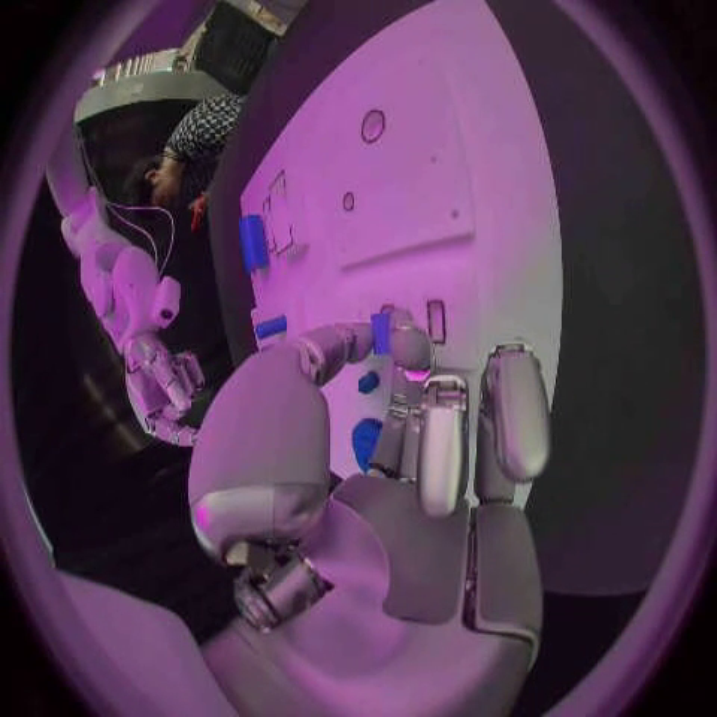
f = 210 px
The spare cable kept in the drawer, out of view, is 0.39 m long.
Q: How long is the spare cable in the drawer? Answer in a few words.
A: 0.39 m
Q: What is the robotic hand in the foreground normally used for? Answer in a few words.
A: Gripping and handling objects
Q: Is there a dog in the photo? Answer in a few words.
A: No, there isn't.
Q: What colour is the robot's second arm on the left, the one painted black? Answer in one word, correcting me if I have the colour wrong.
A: White
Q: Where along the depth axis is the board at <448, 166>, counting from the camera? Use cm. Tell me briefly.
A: I'd estimate 9.6 centimeters.
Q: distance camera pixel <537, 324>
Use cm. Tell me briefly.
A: It's about 9.1 centimeters away.
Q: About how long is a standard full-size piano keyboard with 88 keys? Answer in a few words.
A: About 1.2 metres
